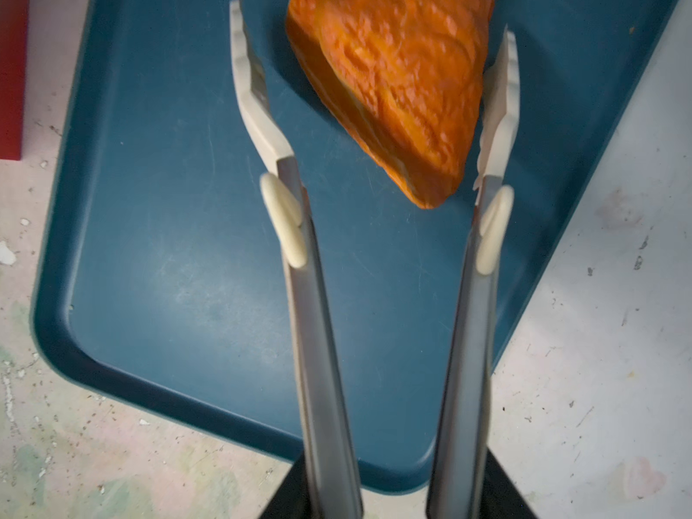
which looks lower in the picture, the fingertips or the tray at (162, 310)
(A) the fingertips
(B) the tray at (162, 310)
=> (A) the fingertips
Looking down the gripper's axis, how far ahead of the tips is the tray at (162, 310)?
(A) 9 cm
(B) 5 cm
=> (A) 9 cm
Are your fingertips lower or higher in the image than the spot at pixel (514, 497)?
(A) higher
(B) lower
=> (A) higher
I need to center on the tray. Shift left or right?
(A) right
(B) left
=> (B) left
